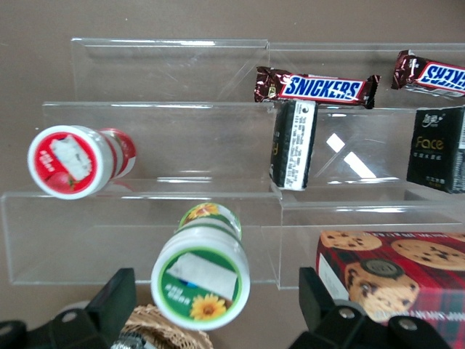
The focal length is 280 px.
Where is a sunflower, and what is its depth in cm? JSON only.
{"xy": [208, 307], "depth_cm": 15.5}
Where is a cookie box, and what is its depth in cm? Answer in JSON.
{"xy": [392, 280], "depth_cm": 16.3}
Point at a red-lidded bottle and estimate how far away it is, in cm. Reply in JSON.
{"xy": [73, 161], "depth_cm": 20.1}
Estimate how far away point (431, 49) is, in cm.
35.9
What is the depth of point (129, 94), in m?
0.358
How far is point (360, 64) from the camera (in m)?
0.361
